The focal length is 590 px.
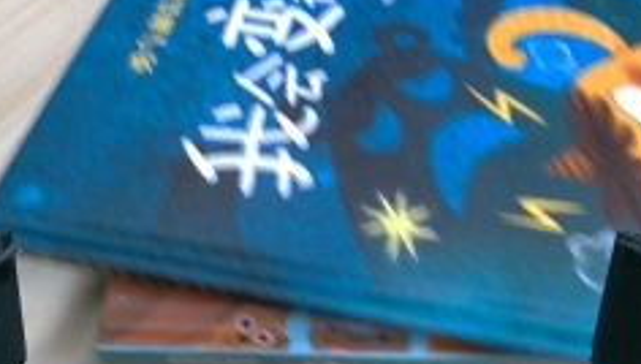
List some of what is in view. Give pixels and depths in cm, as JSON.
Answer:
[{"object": "thinner book", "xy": [224, 332], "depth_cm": 13.1}]

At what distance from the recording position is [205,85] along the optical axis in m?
0.172

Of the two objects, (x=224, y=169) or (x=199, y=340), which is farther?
(x=224, y=169)

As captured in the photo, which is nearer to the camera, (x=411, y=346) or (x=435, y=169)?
(x=411, y=346)

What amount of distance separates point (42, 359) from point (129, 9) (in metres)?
0.114

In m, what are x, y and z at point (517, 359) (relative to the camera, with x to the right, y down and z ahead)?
(0.044, 0.040, 0.135)

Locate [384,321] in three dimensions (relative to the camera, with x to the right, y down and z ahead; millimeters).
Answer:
(14, 32, 135)

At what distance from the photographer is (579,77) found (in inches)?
7.28

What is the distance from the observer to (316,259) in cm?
14.0

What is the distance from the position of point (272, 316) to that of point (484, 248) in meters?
0.053

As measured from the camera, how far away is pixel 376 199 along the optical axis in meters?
0.152

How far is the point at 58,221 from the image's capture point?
13.9cm

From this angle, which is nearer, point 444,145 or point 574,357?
point 574,357

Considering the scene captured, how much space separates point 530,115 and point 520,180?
24 millimetres

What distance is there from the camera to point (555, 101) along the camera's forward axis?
17.8 centimetres

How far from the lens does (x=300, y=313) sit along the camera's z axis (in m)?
0.136

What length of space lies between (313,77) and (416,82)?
30mm

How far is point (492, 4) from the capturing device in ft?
0.668
